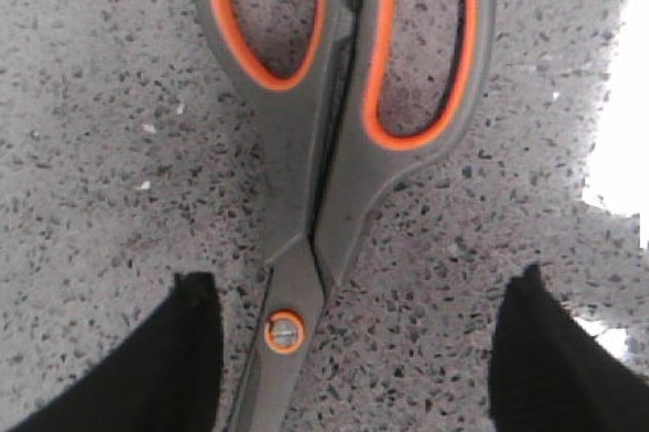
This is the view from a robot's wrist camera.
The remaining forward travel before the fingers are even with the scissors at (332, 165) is 7.9 centimetres.
